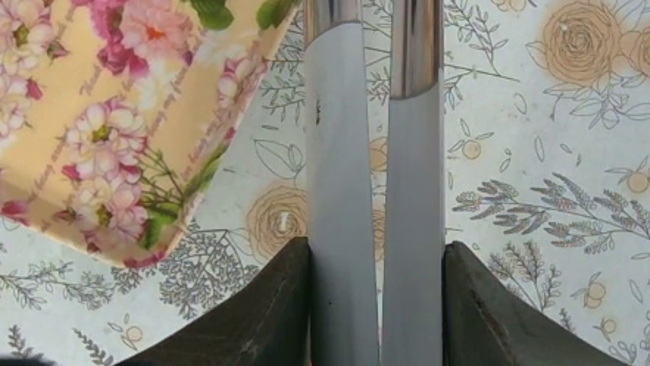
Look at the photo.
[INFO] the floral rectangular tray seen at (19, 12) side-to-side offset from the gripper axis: left: 165 millimetres
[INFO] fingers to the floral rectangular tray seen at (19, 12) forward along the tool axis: 160 millimetres
